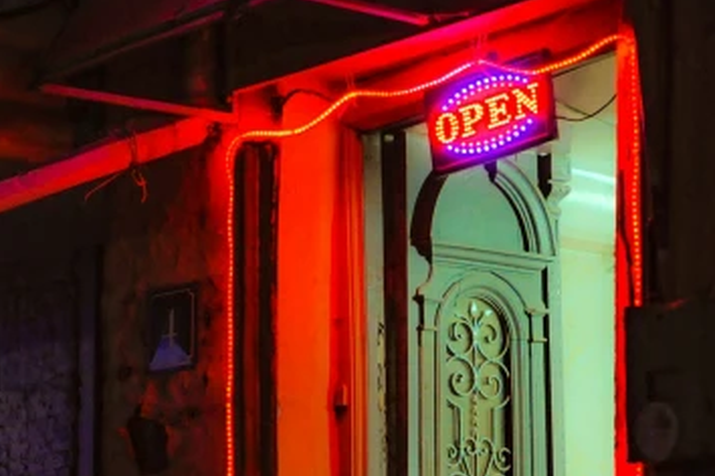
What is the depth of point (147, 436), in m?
8.79
